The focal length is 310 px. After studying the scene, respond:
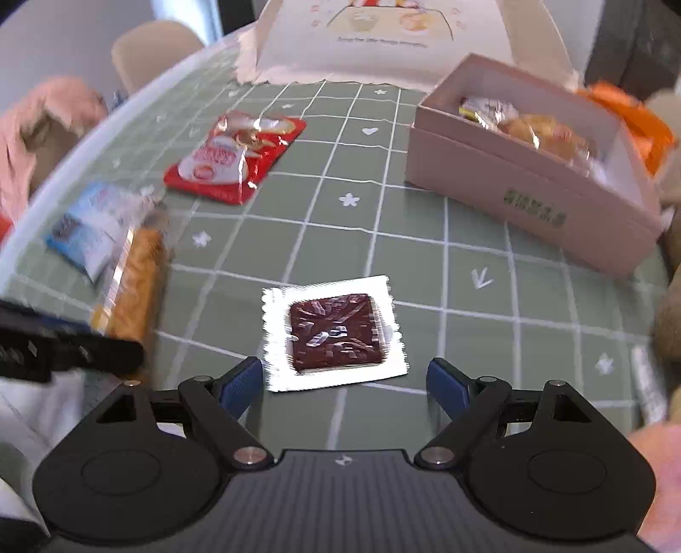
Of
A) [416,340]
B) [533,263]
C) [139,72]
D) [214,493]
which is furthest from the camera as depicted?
[139,72]

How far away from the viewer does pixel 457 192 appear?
212 mm

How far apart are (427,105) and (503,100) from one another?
0.569ft

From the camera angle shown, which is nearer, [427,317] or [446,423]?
[446,423]

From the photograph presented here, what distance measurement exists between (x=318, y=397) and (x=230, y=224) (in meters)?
0.136

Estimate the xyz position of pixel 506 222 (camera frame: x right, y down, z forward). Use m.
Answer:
(0.119, -0.047, 0.208)

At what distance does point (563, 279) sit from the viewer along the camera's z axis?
181 mm

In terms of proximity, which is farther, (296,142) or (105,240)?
(296,142)

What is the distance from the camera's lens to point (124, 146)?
0.304 m

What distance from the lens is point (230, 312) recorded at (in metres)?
0.178

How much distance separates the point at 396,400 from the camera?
0.150 metres

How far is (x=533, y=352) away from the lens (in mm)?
158

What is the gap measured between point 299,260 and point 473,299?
0.356 feet

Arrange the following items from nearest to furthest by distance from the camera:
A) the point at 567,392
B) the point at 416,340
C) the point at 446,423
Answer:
1. the point at 567,392
2. the point at 446,423
3. the point at 416,340

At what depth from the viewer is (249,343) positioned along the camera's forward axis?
168 mm

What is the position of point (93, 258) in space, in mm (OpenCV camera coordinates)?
(-188, -21, 184)

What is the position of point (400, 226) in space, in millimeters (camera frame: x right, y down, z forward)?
(38, -40, 208)

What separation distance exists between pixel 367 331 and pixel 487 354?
68 mm

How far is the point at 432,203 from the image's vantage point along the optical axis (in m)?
0.219

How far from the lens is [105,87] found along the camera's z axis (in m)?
0.871

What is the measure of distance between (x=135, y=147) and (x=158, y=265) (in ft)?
0.772

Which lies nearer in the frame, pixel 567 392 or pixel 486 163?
pixel 567 392

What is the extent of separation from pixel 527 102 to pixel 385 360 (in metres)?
0.322
